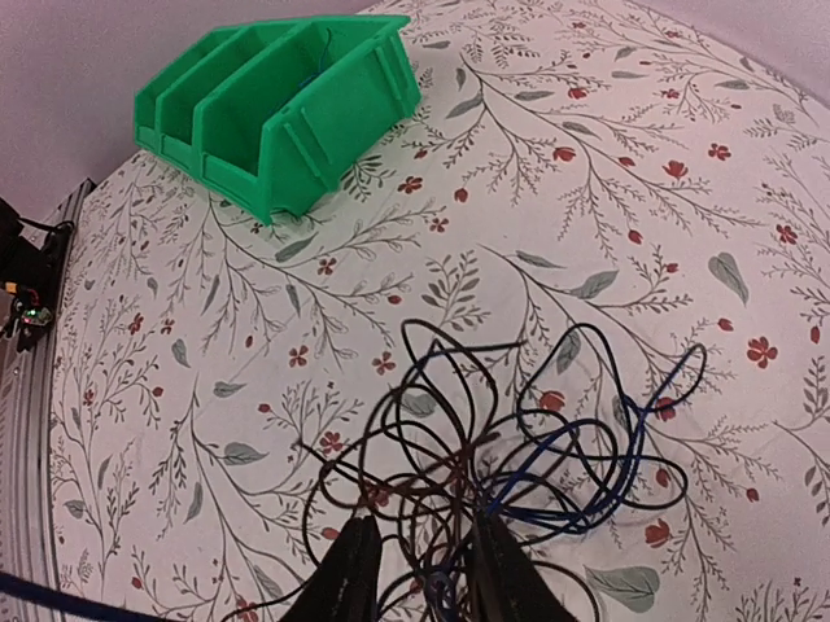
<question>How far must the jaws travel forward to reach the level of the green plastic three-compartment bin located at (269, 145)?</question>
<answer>around 0.21 m</answer>
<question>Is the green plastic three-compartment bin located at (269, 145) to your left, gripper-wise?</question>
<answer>yes</answer>
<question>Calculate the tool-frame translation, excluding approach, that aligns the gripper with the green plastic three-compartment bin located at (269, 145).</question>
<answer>0.09 m to the left / 0.07 m up</answer>
